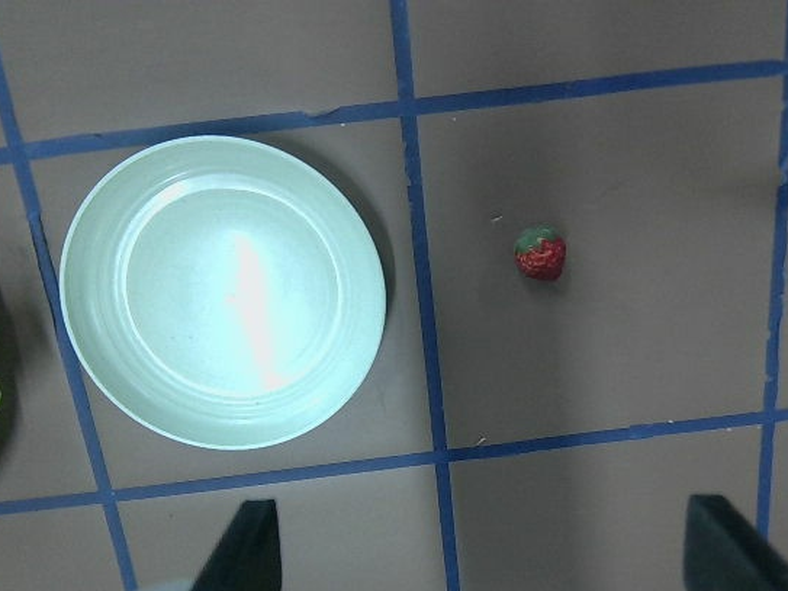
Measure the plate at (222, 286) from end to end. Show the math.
True size ≈ 19.6 cm
Opposite edges: (61, 293), (383, 293)
Size in pixels = 383 - 61 = 322 px
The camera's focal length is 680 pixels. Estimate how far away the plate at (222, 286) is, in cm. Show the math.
Depth = focal length × true size / size in pixels = 680 × 19.6 / 322 = 41.4 cm
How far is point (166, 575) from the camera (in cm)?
50.3
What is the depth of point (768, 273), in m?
0.458
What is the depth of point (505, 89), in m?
0.414
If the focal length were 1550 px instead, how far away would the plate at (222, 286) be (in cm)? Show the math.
Depth = focal length × true size / size in pixels = 1550 × 19.6 / 322 = 94.3 cm
